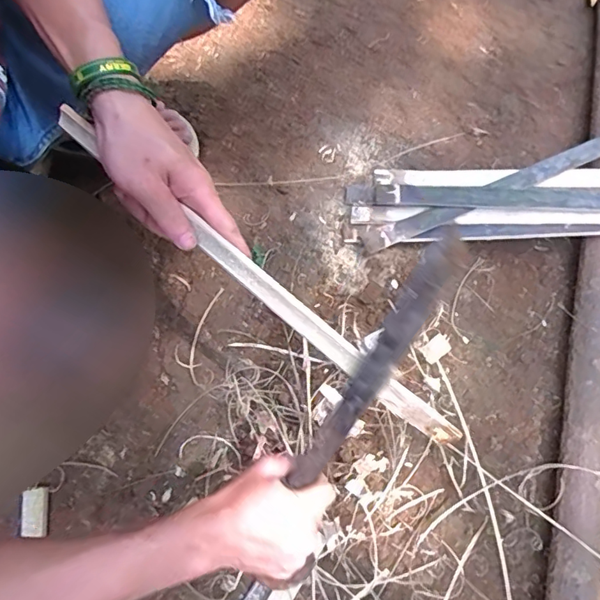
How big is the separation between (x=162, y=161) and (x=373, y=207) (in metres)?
0.394

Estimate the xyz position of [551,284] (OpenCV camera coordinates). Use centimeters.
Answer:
(36.8, -2.3, 72.2)

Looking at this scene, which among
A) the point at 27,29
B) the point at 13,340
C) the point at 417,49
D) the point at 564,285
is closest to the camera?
the point at 27,29

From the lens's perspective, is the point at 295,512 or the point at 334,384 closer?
the point at 295,512

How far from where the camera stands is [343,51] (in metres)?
0.804

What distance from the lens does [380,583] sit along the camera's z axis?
618 millimetres

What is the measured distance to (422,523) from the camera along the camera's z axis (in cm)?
63.9

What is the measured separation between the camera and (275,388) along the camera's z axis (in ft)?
2.152

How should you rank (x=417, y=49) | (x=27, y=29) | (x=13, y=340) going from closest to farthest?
(x=27, y=29)
(x=13, y=340)
(x=417, y=49)

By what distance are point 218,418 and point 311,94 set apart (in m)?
0.512

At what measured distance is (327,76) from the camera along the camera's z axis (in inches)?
31.03

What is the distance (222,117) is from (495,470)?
2.094 ft

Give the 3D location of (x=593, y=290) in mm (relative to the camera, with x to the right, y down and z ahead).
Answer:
(395, -12, 664)

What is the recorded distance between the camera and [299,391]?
2.146 ft

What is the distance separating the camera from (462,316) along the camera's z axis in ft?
2.298

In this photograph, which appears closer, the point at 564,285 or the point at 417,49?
the point at 564,285

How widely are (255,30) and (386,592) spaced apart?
2.792 feet

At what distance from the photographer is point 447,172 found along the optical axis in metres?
0.717

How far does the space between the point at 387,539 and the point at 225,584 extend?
0.703ft

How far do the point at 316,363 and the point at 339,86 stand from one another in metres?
0.443

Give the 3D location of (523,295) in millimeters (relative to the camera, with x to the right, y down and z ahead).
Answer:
(326, -7, 718)

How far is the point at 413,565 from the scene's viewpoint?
63.3cm

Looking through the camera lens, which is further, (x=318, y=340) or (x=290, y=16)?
(x=290, y=16)
